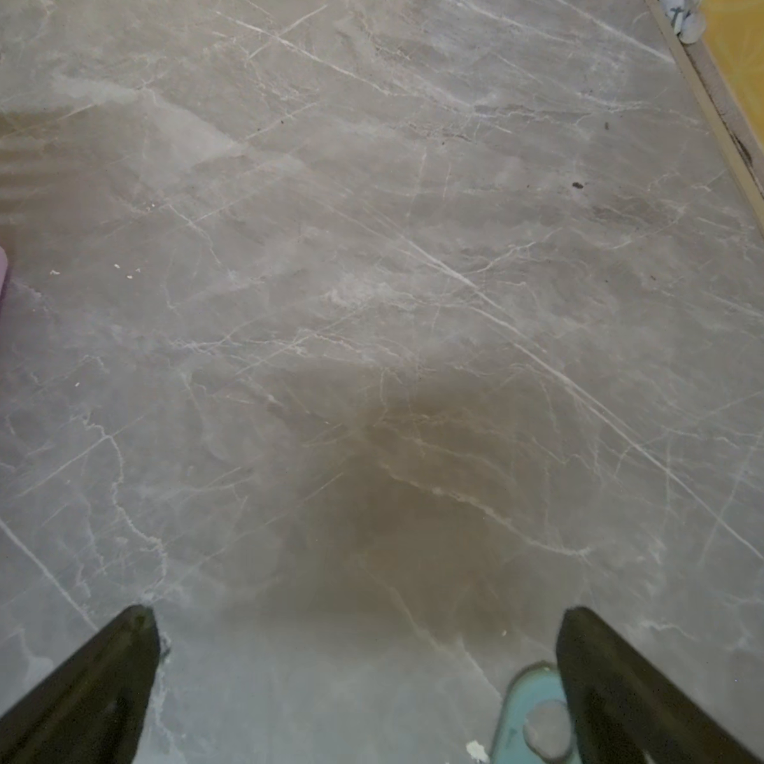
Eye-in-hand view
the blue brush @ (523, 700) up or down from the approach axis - down
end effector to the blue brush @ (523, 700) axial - 26 mm
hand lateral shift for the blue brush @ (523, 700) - right 60 mm
